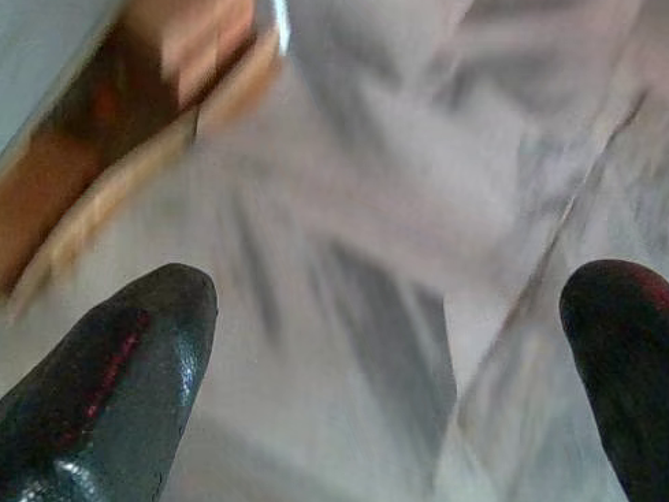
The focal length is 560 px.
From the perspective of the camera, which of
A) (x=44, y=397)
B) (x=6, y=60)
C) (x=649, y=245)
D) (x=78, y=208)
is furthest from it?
(x=649, y=245)

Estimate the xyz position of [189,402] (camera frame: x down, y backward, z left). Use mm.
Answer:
(24, -88, 23)

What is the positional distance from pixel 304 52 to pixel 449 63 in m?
0.271

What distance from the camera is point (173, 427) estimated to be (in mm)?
81

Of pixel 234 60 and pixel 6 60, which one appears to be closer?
pixel 6 60

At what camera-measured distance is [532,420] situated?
0.799m

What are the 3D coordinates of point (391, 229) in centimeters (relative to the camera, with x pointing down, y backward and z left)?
(-3.5, -88.0, -9.1)

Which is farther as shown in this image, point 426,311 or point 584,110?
point 584,110

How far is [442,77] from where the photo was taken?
3.325ft

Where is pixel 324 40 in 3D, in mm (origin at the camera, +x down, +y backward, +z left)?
(-379, -1001, 17)

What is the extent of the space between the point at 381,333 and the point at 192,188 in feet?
1.187

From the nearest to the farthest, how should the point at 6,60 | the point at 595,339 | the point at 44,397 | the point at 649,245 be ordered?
the point at 44,397 < the point at 595,339 < the point at 6,60 < the point at 649,245

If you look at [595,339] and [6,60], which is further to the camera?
[6,60]

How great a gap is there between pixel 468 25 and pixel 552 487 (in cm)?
83.5

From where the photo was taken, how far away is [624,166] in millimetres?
1006

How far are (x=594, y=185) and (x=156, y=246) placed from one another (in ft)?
2.453

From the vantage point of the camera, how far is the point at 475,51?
1054mm

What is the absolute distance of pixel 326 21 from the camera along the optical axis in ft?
3.343

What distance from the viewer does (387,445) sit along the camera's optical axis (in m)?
0.752

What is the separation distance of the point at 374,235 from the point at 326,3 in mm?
475

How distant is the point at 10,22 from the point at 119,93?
32.4cm

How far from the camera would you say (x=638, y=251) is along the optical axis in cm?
93.9

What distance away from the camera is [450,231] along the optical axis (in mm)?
895
